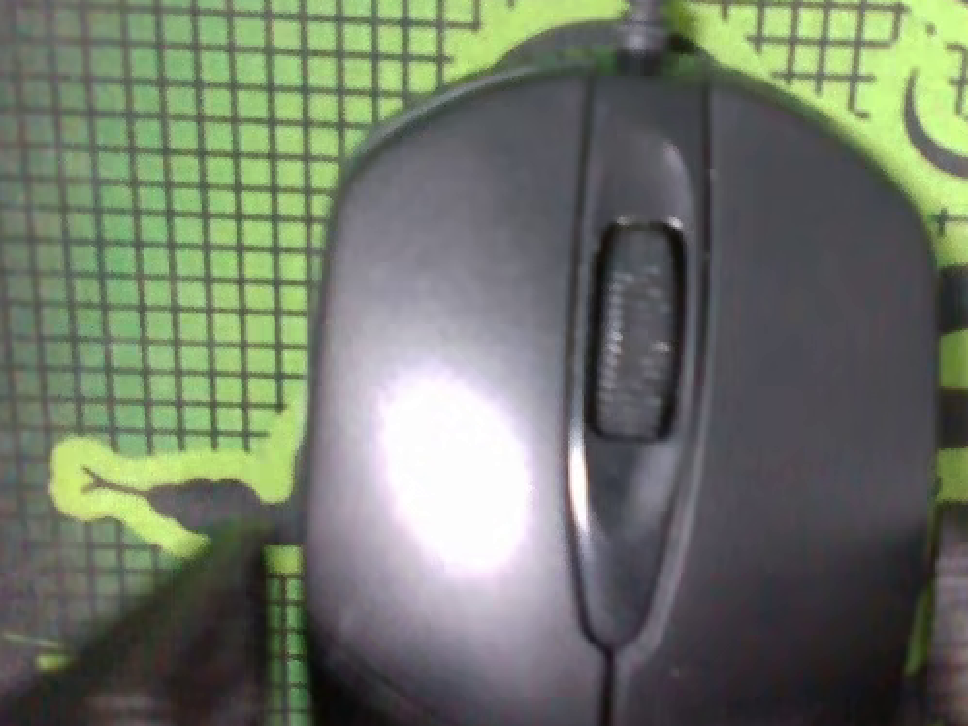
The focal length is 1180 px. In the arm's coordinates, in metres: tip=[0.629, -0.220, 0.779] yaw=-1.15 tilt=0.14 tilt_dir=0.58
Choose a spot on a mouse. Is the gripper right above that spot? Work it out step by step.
Mouse: pixel (613, 449)
Where the gripper would land: (582, 591)
Gap right in the image ≈ 0.002 m
Gap up in the image ≈ 0.021 m
Image right, in the arm's axes = (cos(yaw), sin(yaw)) = (cos(-1.15), sin(-1.15)) = (0.408, -0.913)
Image up, in the arm's axes = (-sin(yaw), cos(yaw)) = (0.913, 0.408)
Move = gap right × image right + gap up × image up = 0.002 × (0.408, -0.913) + 0.021 × (0.913, 0.408) = (0.020, 0.007) m
Goal = tip + move = (0.629, -0.220) + (0.020, 0.007) = (0.649, -0.213) m
Length of the move = √(0.020² + 0.007²) = 0.021 m
Lined up (within 0.02 m)? 0.021 ≥ 0.02, so no
